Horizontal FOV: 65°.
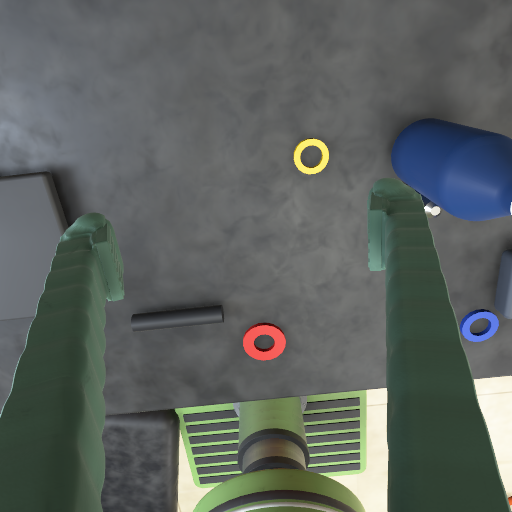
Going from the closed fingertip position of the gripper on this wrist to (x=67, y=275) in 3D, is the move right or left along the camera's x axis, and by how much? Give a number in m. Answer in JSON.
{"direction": "left", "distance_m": 0.068}

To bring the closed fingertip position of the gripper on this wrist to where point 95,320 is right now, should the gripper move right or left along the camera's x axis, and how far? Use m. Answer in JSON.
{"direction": "left", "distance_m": 0.052}

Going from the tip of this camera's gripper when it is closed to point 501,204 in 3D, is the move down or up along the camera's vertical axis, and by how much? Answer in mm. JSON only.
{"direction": "up", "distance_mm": 22}

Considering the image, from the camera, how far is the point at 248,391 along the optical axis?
0.61 metres

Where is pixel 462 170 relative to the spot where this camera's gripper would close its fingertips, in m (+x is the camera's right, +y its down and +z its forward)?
(0.174, -0.053, 0.091)

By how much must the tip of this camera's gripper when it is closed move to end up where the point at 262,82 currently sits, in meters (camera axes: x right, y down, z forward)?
(0.015, -0.170, 0.199)

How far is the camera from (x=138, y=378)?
595 millimetres

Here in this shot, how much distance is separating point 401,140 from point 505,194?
0.17 m

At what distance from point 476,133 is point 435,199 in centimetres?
6.3

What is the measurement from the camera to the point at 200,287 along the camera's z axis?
53.3cm

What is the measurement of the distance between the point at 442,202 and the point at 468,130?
0.07 metres

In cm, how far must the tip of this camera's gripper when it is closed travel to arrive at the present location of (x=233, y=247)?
27.8

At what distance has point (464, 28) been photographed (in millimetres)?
414

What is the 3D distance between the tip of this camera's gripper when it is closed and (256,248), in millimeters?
279

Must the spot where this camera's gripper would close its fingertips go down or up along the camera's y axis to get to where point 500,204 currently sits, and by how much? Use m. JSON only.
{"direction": "up", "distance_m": 0.023}

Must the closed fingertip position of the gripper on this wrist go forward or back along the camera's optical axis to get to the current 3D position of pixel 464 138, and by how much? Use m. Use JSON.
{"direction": "forward", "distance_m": 0.106}

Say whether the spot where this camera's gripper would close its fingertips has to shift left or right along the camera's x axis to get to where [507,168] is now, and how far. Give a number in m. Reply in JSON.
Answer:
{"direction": "right", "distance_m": 0.196}

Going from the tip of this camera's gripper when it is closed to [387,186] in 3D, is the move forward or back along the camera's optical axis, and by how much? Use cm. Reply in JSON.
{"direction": "back", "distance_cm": 2.5}

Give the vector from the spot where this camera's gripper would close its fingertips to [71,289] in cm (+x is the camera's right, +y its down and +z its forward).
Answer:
(-6.1, 2.8, -8.3)

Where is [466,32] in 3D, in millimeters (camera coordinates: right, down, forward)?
(217, -231, 415)
